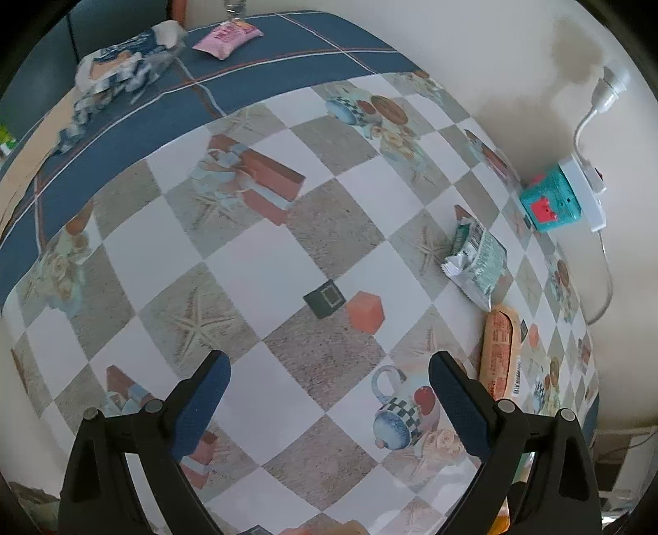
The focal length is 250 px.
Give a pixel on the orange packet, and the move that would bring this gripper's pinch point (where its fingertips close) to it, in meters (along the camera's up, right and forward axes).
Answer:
(499, 353), offset (-0.029, 0.155, 0.053)

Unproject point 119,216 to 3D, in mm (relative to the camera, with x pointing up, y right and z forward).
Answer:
(51, -160, 140)

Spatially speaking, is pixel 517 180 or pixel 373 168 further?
pixel 517 180

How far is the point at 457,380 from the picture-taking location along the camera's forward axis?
8.2 cm

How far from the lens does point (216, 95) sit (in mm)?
184

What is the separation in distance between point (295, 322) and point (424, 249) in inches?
4.99

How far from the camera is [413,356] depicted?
18.4 cm

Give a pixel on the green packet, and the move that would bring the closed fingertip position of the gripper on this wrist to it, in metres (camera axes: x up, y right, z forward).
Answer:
(474, 259), offset (0.055, 0.125, 0.058)

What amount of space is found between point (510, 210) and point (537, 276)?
10.0 centimetres

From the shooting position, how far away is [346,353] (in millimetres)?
170

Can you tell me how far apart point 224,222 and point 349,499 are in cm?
23.2

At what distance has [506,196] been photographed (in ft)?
0.911

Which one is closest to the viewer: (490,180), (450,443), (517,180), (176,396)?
(176,396)

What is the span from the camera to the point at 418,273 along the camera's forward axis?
20.1 cm

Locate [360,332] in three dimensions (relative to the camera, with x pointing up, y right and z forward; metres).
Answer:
(-0.035, 0.023, 0.176)

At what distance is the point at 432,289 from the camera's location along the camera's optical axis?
202 millimetres

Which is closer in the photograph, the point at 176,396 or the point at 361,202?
the point at 176,396

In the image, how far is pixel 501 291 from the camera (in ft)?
0.756

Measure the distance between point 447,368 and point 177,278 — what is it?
16.3 cm

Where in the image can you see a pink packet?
[226,37]

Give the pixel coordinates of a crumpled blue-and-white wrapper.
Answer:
[123, 69]
